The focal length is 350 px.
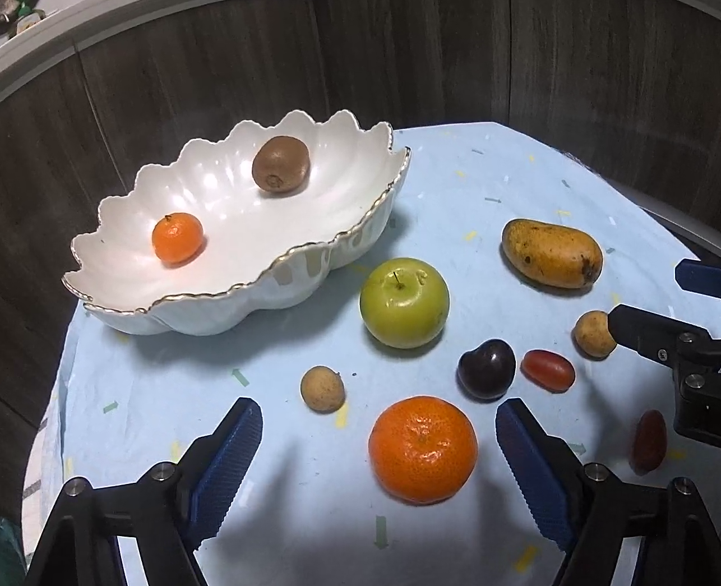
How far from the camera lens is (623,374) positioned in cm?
15.0

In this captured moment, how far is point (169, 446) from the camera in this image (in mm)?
159

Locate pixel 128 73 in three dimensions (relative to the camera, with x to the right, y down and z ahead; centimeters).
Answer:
(-33.3, -31.5, 33.1)

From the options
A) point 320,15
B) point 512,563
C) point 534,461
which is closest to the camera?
point 534,461

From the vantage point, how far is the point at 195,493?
6.2 centimetres

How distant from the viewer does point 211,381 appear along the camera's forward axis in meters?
0.190

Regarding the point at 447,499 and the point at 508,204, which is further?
the point at 508,204

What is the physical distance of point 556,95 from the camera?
1.220 feet

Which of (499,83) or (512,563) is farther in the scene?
(499,83)

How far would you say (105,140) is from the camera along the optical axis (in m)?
0.354

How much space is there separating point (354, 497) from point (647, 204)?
1.756ft

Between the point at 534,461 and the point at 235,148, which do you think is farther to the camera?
the point at 235,148

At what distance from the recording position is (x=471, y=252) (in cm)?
24.2

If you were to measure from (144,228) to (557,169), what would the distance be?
0.432 m

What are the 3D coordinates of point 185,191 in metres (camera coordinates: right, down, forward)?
(-0.187, -0.109, 0.323)

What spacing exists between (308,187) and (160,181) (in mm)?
162

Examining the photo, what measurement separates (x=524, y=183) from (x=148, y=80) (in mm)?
519

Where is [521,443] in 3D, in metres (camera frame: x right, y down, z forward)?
(0.046, 0.043, 0.085)

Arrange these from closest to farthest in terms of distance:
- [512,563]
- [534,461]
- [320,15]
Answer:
[534,461], [512,563], [320,15]

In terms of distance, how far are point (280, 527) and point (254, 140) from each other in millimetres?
356

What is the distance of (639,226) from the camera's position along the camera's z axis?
23.5cm

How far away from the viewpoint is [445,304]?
0.569 ft

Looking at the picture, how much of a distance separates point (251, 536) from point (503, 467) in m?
0.121
